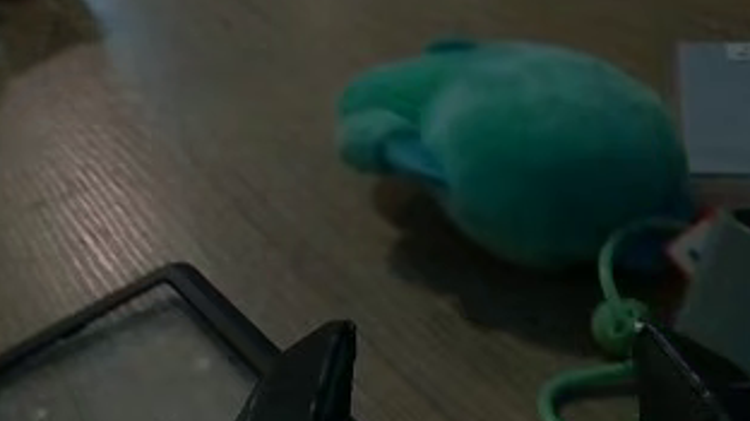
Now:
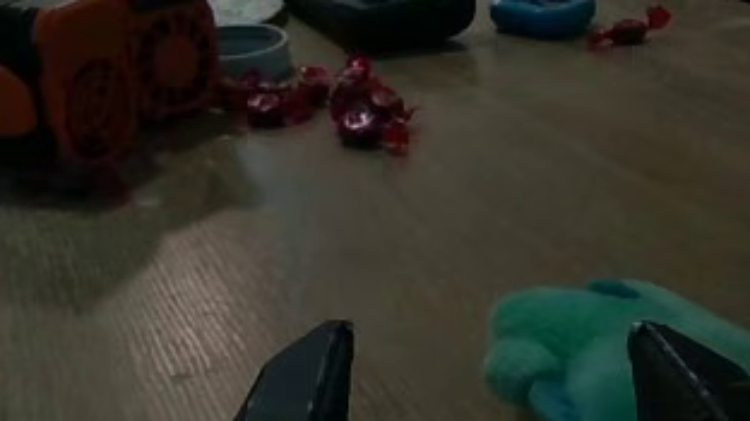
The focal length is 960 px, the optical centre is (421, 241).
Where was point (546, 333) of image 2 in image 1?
[394, 99]
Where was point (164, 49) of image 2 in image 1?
out of view
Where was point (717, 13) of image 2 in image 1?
out of view
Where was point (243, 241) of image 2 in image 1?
[92, 72]
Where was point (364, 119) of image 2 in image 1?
out of view
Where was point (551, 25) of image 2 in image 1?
out of view
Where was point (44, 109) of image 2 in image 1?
out of view
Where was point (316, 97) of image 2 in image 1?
out of view
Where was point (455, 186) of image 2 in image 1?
out of view
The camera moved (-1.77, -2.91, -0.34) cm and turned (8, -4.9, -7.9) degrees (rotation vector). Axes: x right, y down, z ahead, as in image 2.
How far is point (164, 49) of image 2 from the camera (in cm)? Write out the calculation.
In image 1: out of view, so can't triangulate
Depth by eye ≈ 52.4 cm
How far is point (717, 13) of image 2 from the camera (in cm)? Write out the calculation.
In image 1: out of view, so can't triangulate
Depth by eye ≈ 70.1 cm
